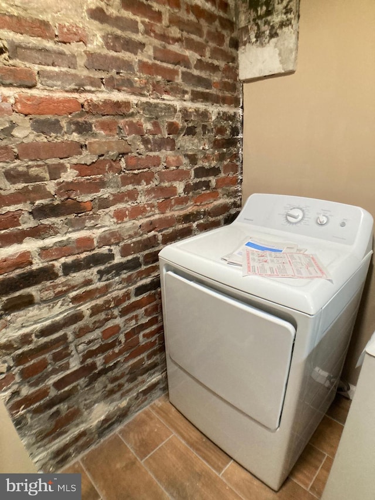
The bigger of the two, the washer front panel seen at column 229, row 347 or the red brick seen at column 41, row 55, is the washer front panel.
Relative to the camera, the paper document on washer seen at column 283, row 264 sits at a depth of 113.9 cm.
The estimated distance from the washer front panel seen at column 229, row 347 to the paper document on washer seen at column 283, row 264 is 35.5 cm.
